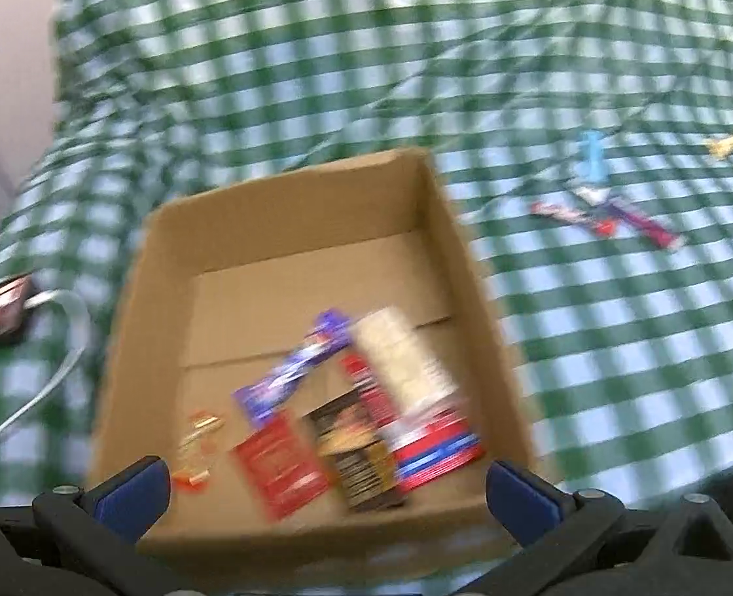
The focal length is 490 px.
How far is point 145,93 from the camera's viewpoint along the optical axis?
620 millimetres

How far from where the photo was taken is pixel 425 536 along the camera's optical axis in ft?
0.819

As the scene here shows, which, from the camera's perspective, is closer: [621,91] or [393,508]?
[393,508]

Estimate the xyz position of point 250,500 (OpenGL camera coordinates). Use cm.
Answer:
(-8.6, -15.2, -33.7)

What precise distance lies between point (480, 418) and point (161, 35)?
643 millimetres

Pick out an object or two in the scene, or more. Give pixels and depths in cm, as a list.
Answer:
- bed [640,365]: 38.6 cm
- cardboard box [162,273]: 43.7 cm

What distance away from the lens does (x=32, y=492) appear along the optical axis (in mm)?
270

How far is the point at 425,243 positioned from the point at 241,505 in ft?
1.012

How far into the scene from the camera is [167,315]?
0.428m

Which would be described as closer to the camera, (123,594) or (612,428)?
(123,594)

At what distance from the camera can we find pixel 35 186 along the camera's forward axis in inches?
19.35

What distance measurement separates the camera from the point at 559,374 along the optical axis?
0.399 m

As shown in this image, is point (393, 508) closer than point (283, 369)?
Yes

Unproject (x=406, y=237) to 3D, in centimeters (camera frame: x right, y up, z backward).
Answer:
(4.2, 6.4, -50.9)

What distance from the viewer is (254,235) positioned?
49.4cm

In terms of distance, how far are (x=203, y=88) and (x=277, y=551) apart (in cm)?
61.9

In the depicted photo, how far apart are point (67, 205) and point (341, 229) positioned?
308mm

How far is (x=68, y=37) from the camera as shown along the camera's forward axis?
0.559 m
